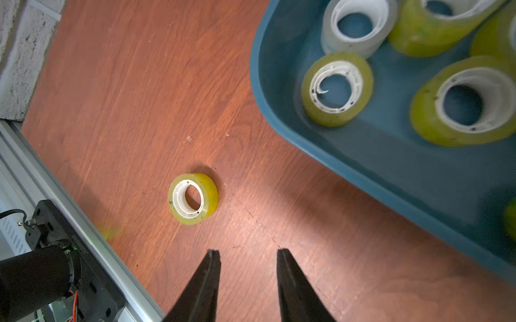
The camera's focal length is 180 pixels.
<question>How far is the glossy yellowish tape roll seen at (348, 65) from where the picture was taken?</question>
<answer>I'd estimate 13.2 cm.</answer>
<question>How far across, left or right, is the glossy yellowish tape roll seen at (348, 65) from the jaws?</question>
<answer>It's 6.9 cm to the right.</answer>
